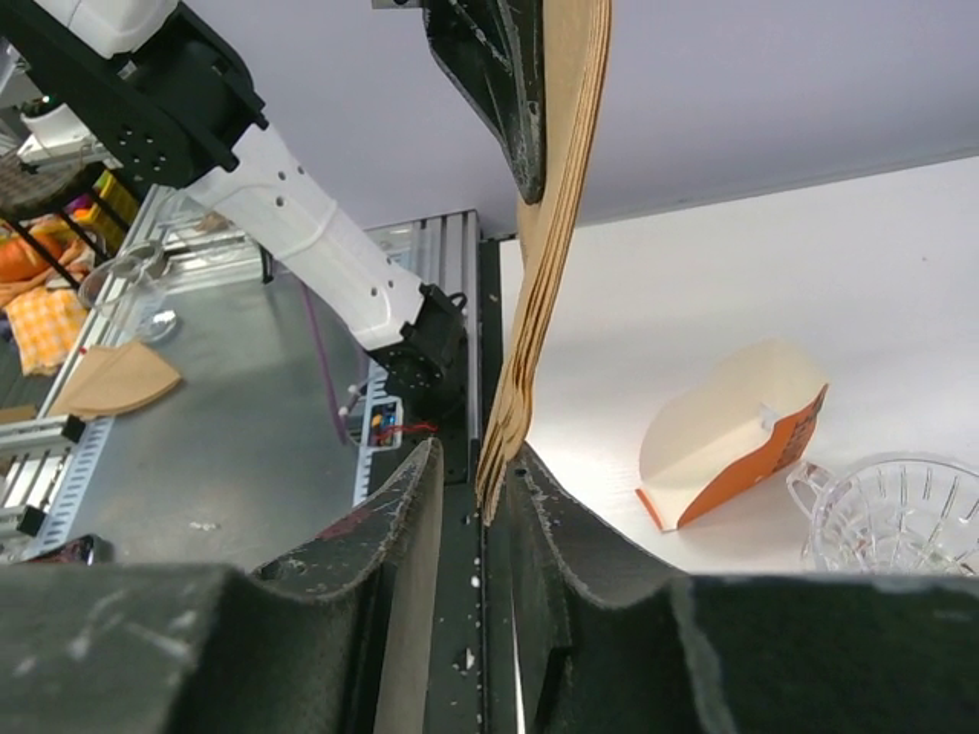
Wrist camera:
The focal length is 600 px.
what sideways move puts the gripper in line with the thin brown paper sheet at pixel (575, 23)?
Right 0.026 metres
How far forward until the jaws are level with the thin brown paper sheet at pixel (575, 23)?
About 0.087 metres
